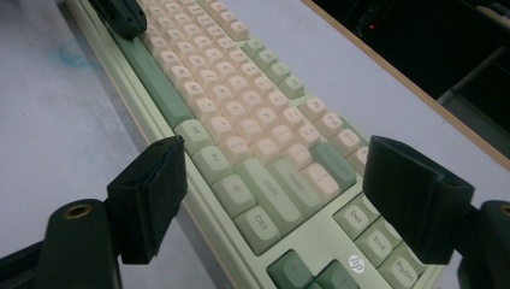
A string stretched from the Ctrl key @ <258, 228> to the keyboard @ <295, 229> would measure 1.0 inches.
To fit around the space bar, the fingers should spread 0.6 inches.
The real width of the Ctrl key @ <258, 228> is roughly 0.7 inches.
